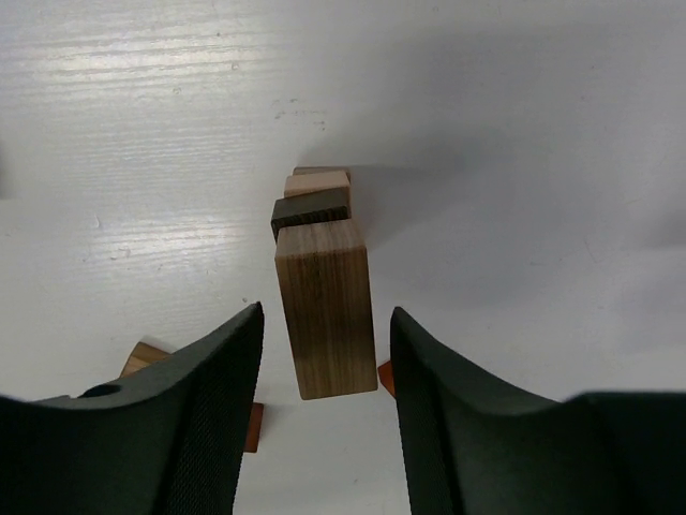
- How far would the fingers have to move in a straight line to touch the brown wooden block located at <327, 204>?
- roughly 1.7 in
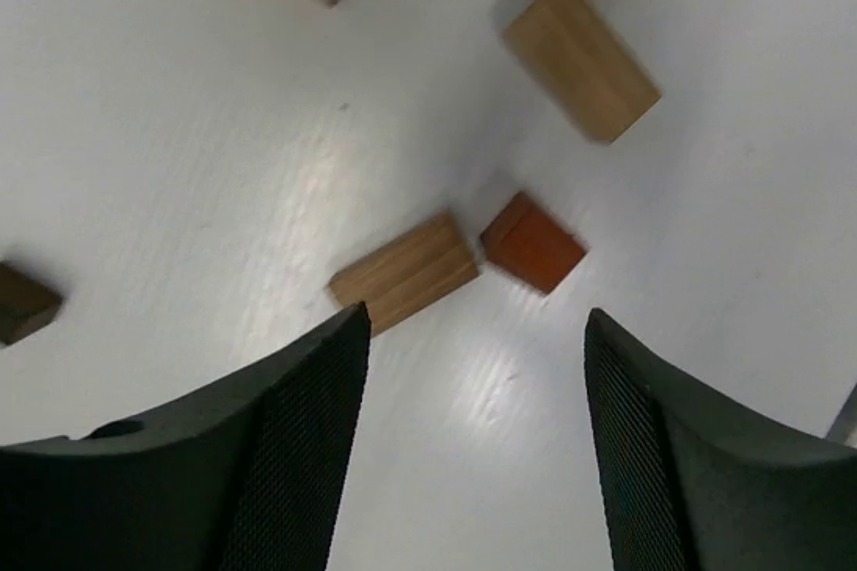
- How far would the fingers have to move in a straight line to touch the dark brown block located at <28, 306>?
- roughly 7.9 in
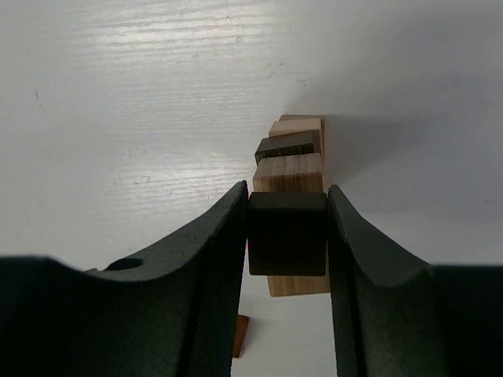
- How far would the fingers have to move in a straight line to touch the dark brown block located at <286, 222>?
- roughly 0.6 in
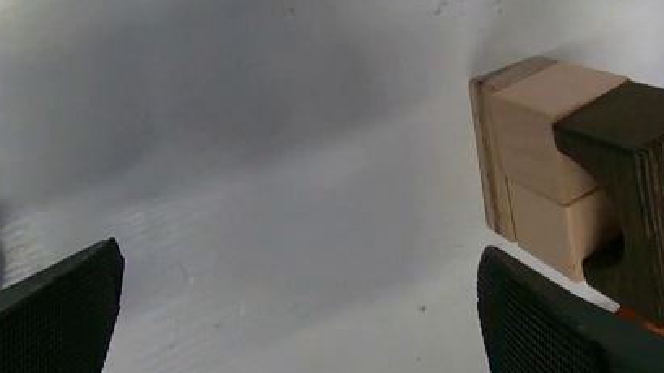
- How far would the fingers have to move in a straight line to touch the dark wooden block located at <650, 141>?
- roughly 3.6 in
